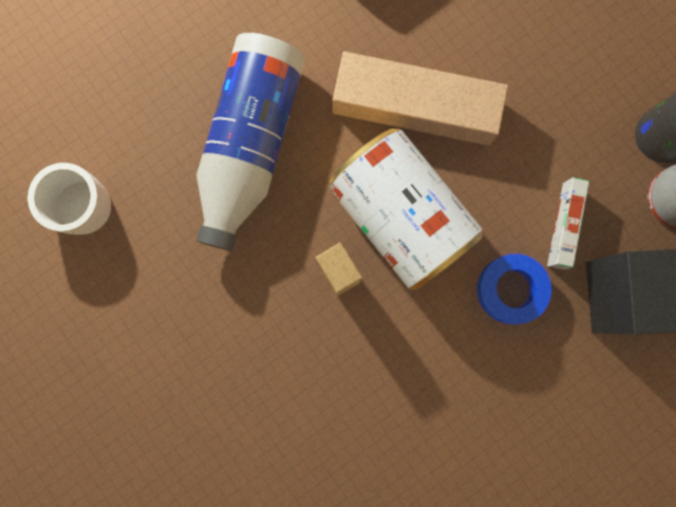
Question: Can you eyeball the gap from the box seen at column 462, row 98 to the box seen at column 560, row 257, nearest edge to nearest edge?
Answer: 7.0 cm

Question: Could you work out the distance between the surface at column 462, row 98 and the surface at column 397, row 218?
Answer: 11.9 cm

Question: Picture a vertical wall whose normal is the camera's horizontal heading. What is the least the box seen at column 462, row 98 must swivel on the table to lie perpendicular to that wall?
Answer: 78°

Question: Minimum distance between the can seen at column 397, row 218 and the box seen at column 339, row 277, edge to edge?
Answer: 2.2 cm

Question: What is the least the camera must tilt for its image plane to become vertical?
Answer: 85°

